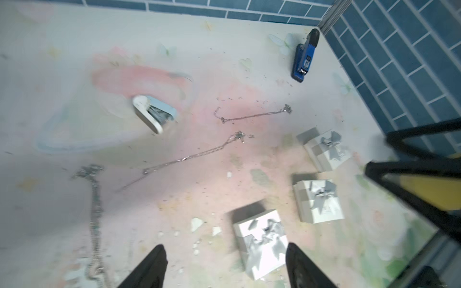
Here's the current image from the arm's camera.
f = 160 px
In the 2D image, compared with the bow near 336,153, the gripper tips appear lower.
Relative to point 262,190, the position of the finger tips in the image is lower.
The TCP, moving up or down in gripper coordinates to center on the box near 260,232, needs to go 12.8 cm down.
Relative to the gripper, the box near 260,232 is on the right.
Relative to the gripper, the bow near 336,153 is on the right.
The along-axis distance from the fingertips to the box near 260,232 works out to 11.2 cm.
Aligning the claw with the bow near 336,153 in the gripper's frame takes 24.6 cm right and 7.1 cm down.
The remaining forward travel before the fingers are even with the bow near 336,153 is 25.5 cm.
